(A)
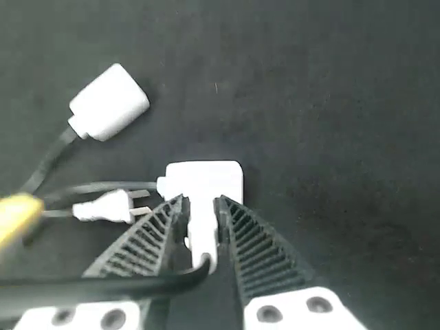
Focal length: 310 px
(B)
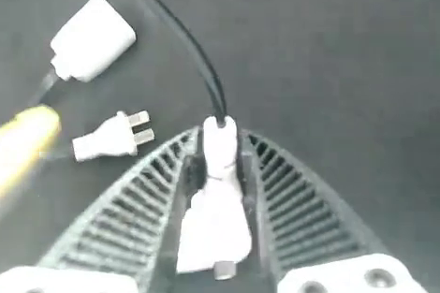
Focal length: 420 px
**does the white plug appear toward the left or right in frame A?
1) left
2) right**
1

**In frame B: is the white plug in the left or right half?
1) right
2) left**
2

